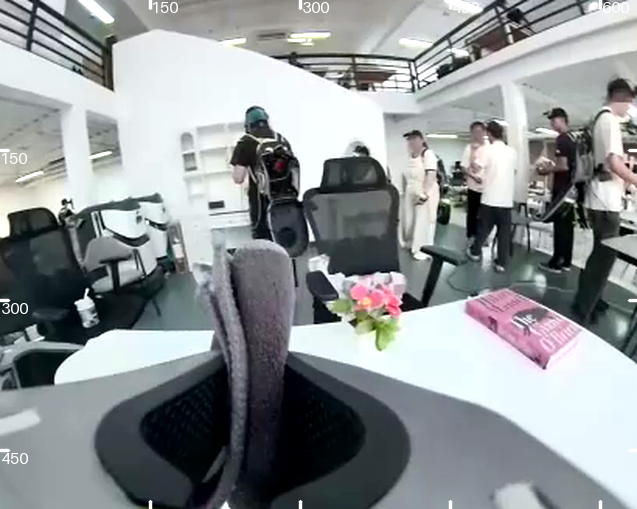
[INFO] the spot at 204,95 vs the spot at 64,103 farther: The spot at 204,95
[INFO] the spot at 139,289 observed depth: 1.79 m
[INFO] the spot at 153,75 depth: 2.23 m
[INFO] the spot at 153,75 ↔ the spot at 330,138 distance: 2.75 m
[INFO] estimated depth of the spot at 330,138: 3.16 m
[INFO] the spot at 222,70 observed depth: 2.48 m
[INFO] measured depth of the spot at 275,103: 2.80 m
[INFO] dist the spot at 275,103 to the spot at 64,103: 2.68 m
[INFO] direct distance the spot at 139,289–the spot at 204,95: 2.64 m
